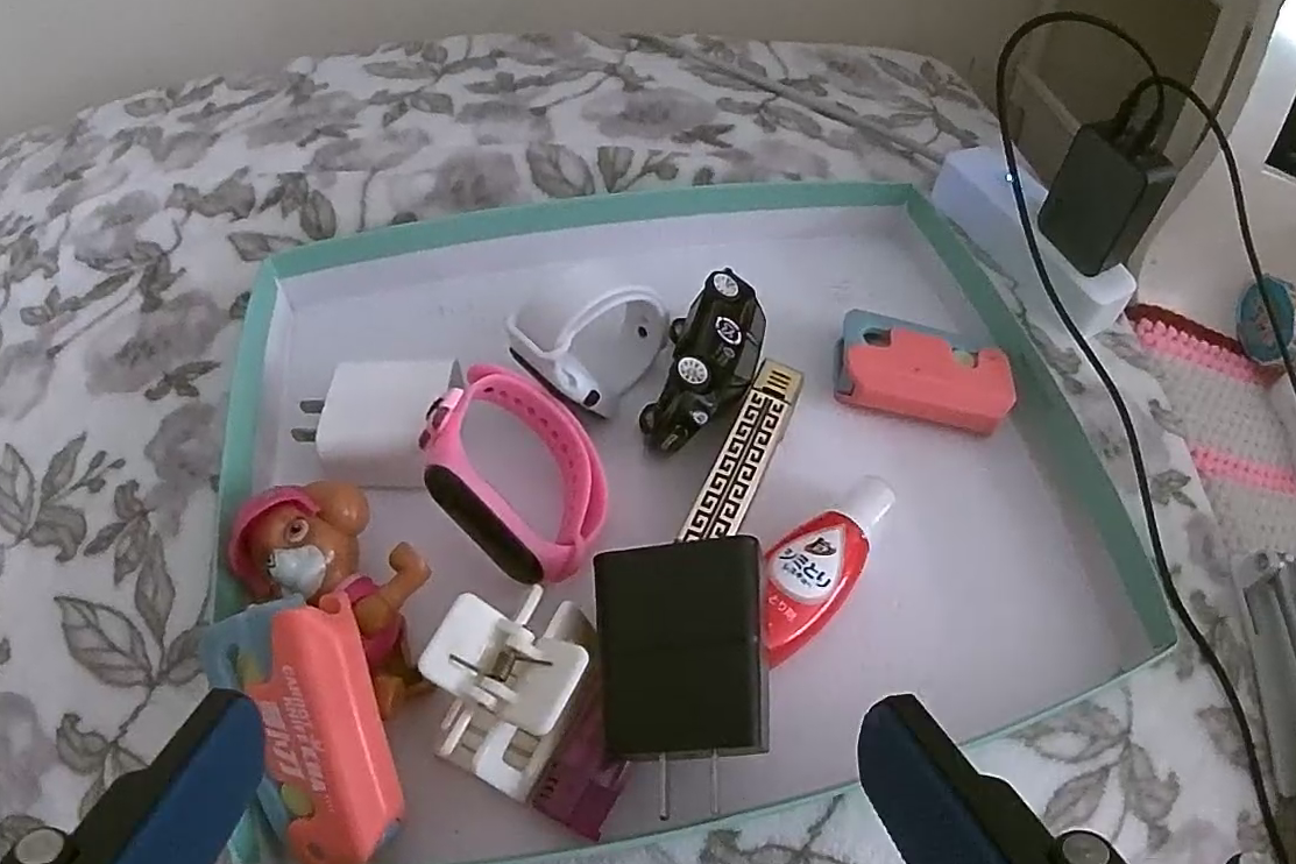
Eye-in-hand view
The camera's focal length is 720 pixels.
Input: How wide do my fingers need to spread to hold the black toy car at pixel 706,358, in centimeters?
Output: 2.9 cm
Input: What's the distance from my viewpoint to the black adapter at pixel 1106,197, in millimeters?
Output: 224 mm
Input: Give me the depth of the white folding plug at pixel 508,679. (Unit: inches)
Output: 6.5 in
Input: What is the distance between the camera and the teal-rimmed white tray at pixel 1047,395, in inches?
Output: 8.9 in
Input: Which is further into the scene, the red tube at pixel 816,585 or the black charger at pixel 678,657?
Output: The red tube
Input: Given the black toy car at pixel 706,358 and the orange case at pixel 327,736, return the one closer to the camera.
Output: The orange case
